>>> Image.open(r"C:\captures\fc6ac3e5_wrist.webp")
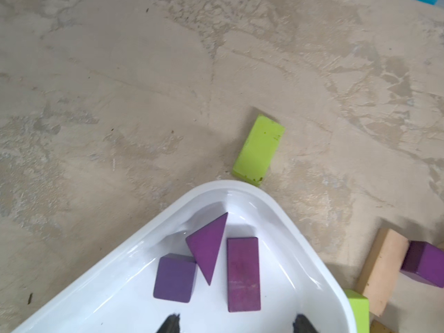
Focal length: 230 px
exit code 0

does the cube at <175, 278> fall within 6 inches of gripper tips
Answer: Yes.
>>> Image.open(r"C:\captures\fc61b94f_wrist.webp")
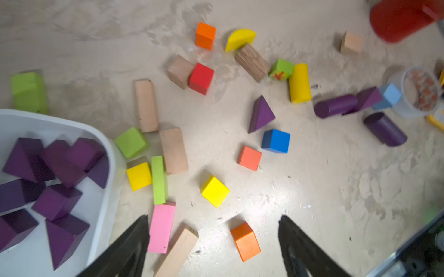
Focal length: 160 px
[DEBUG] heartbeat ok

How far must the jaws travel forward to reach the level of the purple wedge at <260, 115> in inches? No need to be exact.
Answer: 6 inches.
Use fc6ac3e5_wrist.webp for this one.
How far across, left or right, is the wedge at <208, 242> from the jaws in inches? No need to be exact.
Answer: 1 inch left.
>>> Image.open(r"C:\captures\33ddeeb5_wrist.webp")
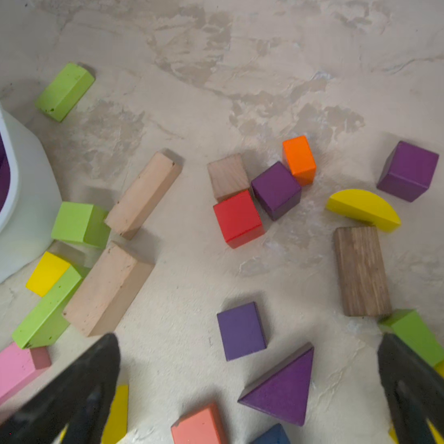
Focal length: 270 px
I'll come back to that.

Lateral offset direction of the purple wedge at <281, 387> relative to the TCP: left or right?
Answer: Right.
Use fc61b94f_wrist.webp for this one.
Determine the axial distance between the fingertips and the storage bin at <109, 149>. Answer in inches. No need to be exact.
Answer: 3 inches.
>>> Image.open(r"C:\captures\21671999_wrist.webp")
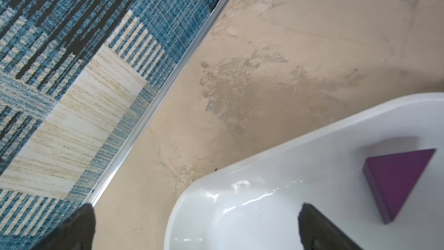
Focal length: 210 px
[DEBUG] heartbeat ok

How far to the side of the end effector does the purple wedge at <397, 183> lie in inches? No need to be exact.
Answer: 6 inches right.
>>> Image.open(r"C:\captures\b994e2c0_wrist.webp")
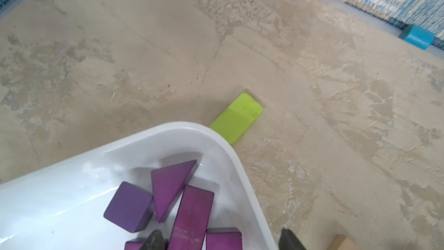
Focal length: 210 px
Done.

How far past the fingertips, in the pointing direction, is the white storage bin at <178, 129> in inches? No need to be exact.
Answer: 3 inches.
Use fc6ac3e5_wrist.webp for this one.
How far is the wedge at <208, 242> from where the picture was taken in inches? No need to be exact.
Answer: 7 inches.
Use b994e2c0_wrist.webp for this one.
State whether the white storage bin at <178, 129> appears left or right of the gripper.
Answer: Left.
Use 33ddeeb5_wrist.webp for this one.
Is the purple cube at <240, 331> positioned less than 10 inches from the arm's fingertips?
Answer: Yes.
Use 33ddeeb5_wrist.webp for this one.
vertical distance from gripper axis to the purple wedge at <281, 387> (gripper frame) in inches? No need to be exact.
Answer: 3 inches down.
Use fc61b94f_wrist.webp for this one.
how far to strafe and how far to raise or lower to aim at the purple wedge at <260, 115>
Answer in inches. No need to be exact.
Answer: 3 inches right, then 0 inches up.
